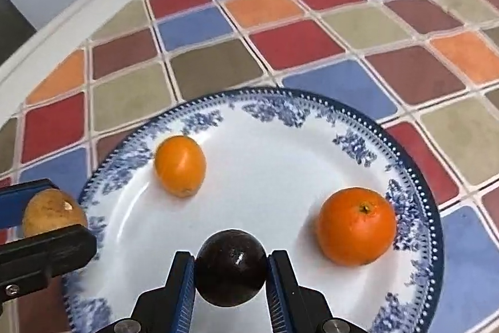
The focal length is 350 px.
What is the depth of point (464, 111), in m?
0.224
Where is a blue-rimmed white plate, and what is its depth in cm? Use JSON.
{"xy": [280, 151], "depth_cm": 22.4}
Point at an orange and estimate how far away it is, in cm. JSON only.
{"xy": [356, 223], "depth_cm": 15.8}
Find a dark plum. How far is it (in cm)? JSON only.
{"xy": [232, 264], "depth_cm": 10.9}
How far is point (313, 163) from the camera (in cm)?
21.4
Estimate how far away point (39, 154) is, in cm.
26.8
